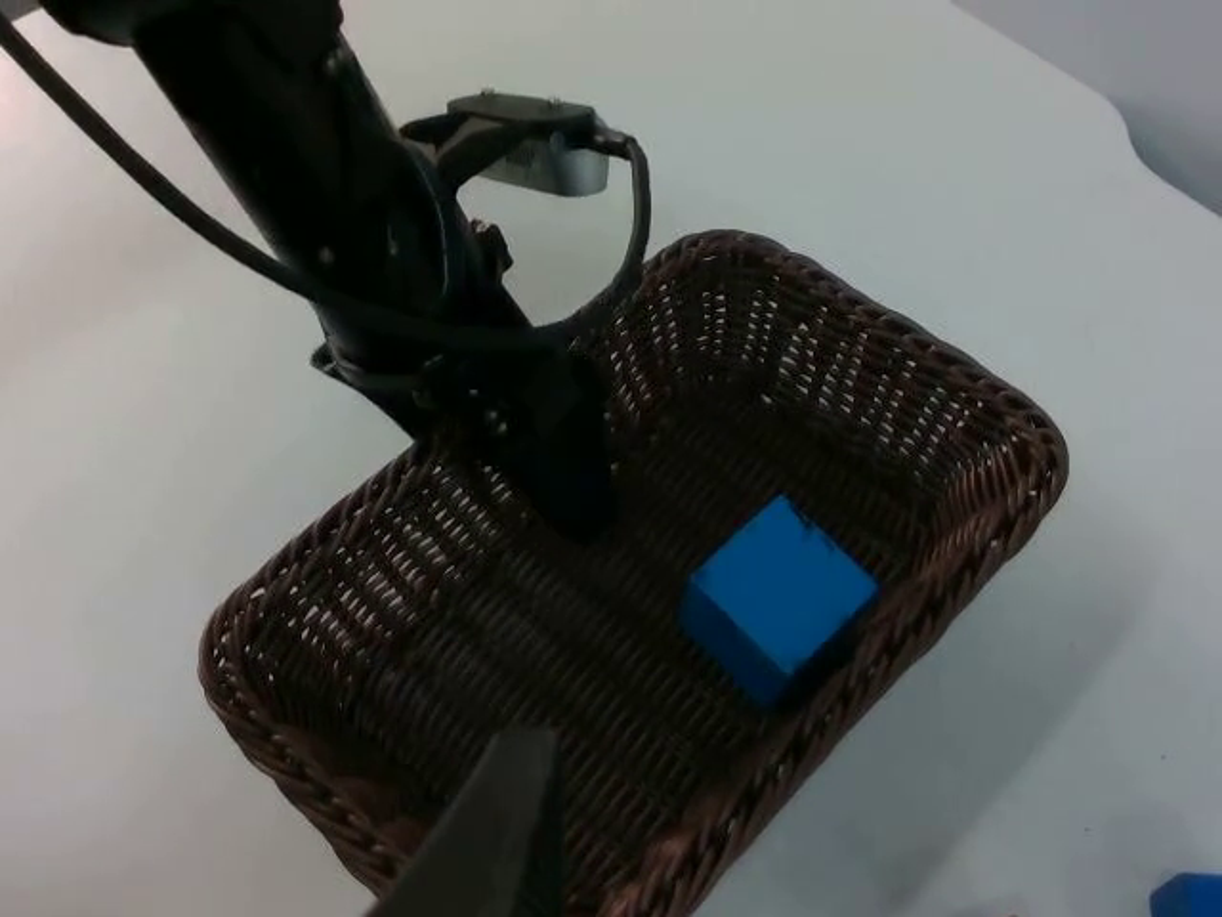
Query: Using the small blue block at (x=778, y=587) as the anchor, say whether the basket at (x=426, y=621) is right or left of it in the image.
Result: Left.
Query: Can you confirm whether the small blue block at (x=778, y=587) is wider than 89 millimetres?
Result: No.
